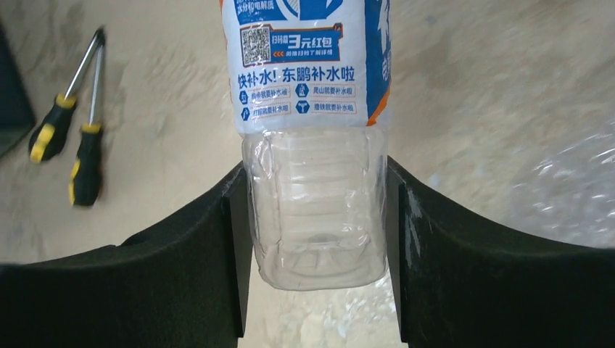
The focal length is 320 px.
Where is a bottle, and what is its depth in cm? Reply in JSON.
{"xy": [308, 50], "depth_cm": 10.8}
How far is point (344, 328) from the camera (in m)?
0.267
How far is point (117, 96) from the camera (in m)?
0.380
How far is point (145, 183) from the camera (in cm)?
37.1
